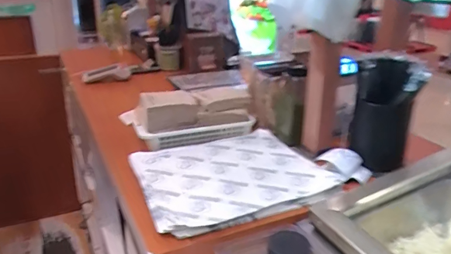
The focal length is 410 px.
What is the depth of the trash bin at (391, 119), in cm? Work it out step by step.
Edge pixels: (403, 53), (365, 167)
Physical size ≈ 25.9 cm
Size in pixels = √((403 − 365)² + (167 − 53)²) = 120 px
Distance from the camera = focal length × physical size / size in pixels = 410 × 25.9 / 120 = 88.5 cm
